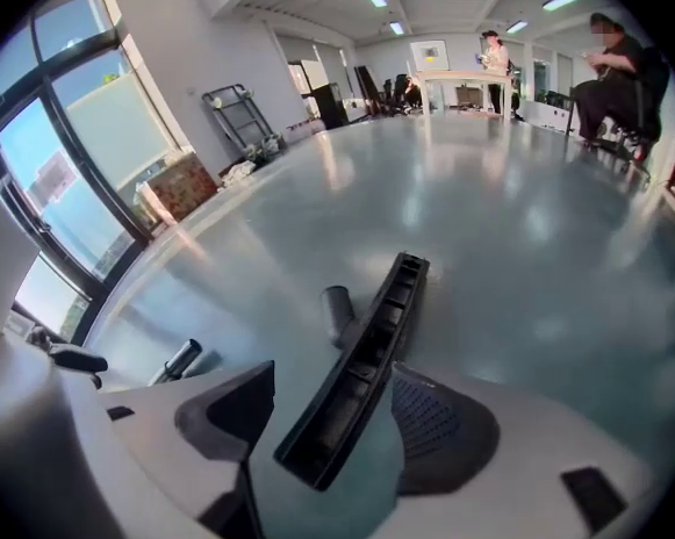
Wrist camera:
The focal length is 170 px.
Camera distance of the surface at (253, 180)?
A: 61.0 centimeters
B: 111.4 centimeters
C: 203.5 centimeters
B: 111.4 centimeters
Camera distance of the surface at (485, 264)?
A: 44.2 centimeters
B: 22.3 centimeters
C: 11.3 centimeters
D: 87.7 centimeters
B: 22.3 centimeters
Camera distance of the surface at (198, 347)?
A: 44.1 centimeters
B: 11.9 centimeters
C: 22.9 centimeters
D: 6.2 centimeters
C: 22.9 centimeters
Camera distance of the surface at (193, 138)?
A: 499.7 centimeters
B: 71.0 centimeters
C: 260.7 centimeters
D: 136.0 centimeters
D: 136.0 centimeters
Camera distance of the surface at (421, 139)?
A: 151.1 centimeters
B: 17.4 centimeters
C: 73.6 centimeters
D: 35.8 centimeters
C: 73.6 centimeters
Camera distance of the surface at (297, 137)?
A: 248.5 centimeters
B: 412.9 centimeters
A: 248.5 centimeters
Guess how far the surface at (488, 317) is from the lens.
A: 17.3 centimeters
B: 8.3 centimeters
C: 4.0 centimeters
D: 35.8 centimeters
A: 17.3 centimeters
